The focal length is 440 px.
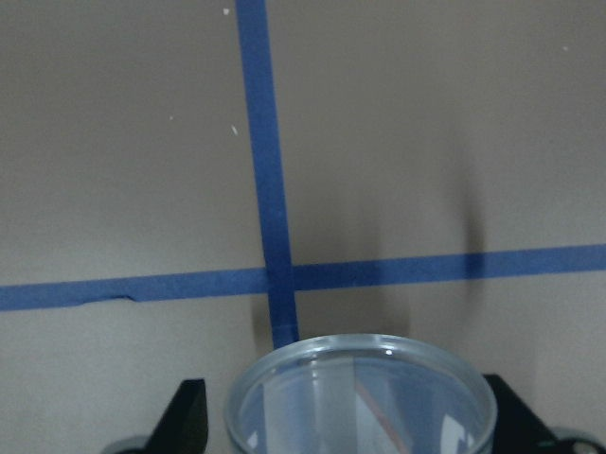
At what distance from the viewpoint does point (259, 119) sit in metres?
0.15

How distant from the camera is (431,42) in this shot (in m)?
0.14

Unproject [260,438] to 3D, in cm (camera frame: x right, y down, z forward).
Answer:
(-1.5, 7.2, 15.0)

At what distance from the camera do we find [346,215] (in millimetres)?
156

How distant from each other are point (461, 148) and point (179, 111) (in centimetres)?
9.7

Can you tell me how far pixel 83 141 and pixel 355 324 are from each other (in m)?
0.12

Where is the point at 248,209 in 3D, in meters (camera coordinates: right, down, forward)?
(-0.020, -0.007, 0.156)

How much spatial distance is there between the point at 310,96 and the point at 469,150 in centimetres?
5.8

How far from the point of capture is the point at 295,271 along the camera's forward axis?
16.1 cm

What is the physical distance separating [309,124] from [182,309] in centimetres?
8.2

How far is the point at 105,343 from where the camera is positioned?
167 mm

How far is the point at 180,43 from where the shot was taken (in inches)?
5.73

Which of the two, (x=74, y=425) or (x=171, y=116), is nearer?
(x=171, y=116)

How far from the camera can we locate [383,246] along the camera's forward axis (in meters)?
0.16

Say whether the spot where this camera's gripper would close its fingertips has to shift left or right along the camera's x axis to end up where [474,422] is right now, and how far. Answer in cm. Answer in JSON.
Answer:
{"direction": "right", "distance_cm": 4.4}

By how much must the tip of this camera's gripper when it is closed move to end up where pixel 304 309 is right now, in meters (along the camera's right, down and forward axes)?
(-0.012, -0.028, 0.003)

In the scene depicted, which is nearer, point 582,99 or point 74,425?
point 582,99

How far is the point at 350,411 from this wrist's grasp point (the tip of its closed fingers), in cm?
1.0

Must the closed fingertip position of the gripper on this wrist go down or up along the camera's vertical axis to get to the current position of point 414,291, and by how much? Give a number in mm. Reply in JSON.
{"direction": "up", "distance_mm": 35}

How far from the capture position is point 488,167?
15.2cm

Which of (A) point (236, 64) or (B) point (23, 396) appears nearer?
(A) point (236, 64)

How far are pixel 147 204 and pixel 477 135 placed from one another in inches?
4.63

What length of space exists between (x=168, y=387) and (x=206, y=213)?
0.07 m

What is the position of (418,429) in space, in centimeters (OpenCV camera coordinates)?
(4.0, 7.1, 15.4)

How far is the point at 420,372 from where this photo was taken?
0.16 m
